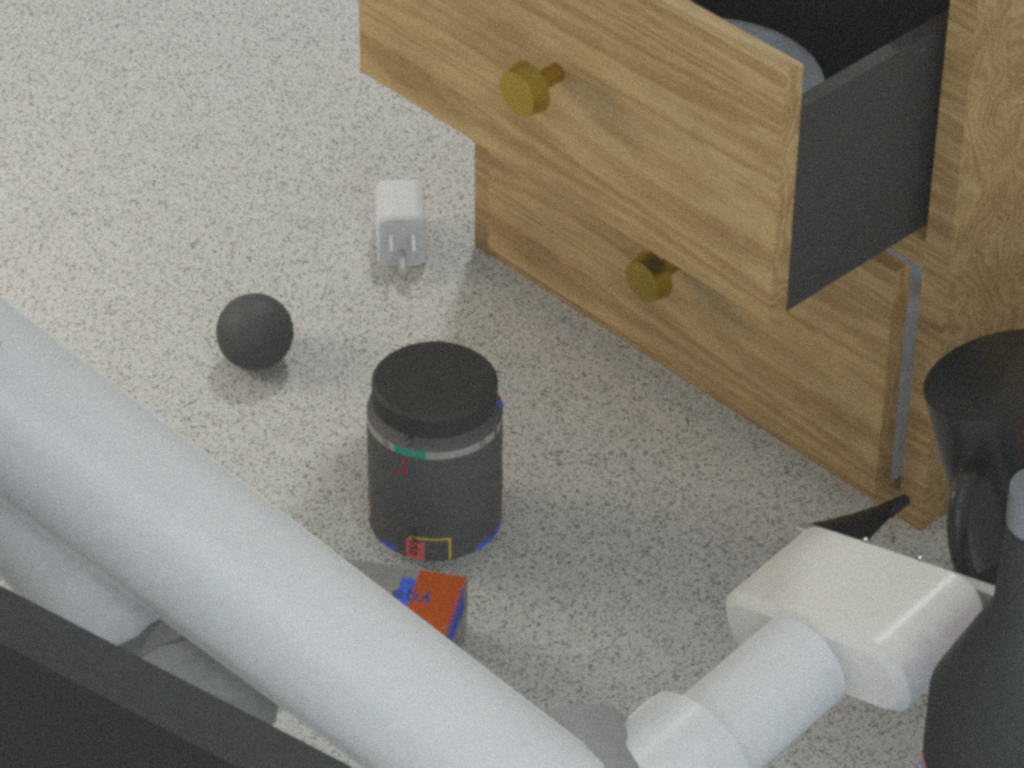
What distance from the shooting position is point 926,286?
1803 mm

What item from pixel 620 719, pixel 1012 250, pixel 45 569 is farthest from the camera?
pixel 1012 250

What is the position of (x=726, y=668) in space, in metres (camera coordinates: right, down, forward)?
(0.096, 0.127, 1.618)

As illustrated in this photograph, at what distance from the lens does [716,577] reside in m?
1.865

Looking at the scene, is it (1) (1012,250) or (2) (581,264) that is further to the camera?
(2) (581,264)

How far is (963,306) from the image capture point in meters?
1.813

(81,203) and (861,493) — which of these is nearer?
(861,493)

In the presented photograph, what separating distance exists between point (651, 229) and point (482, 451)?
0.493ft

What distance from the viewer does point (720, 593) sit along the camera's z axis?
73.05 inches

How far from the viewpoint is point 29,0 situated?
7.468 ft

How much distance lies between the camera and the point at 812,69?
6.007ft

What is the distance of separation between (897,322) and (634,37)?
219 millimetres

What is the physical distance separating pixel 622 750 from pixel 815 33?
0.456 meters

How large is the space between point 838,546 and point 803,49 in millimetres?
295

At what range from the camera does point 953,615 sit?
5.329 ft

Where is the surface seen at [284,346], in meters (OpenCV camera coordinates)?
(-0.124, -0.020, 1.974)

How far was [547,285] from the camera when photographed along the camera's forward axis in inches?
80.57

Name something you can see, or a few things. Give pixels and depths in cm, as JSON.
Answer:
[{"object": "mug", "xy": [978, 441], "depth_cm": 167.6}, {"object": "jar", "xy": [434, 451], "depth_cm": 181.8}]
